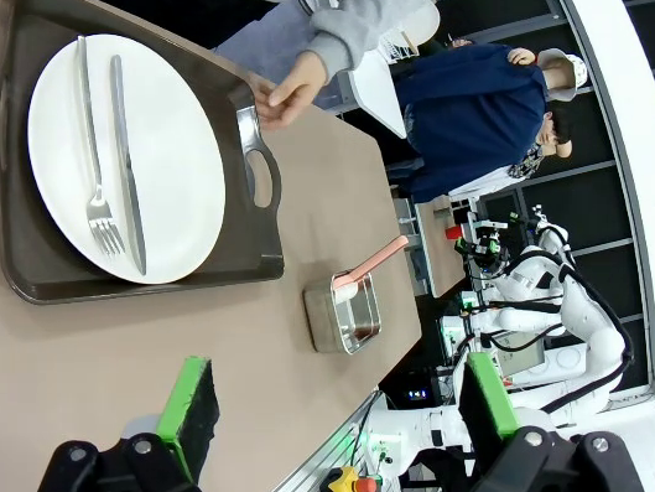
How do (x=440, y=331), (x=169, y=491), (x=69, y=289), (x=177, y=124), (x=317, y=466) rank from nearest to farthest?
(x=169, y=491)
(x=69, y=289)
(x=177, y=124)
(x=317, y=466)
(x=440, y=331)

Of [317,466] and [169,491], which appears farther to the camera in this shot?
[317,466]

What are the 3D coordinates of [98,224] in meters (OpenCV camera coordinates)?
(-0.197, -0.018, 0.352)

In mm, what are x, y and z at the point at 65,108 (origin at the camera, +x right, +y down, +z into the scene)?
(-229, -119, 333)

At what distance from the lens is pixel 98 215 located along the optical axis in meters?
0.354

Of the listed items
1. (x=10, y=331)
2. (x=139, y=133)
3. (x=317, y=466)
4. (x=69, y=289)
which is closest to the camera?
(x=10, y=331)

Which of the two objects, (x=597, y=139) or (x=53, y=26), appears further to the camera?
(x=597, y=139)

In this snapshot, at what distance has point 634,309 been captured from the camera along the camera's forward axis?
12.427 feet

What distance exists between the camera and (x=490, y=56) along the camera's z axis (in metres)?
1.824

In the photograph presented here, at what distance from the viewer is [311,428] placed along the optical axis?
622 mm

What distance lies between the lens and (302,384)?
0.628m

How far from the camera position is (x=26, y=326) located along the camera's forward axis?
28.5cm

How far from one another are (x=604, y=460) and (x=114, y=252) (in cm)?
37.6

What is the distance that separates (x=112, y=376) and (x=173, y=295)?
11.7 cm

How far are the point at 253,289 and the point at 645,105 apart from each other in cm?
430.4

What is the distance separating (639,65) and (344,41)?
4.117m

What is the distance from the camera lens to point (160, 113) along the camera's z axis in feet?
1.488

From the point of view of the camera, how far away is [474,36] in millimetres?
4015

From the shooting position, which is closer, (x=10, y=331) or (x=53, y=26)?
(x=10, y=331)

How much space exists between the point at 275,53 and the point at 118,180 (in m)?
2.444

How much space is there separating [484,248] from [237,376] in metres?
0.912

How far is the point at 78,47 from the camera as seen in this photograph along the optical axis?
0.344 m

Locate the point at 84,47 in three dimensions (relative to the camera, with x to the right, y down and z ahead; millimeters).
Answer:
(-227, -184, 350)
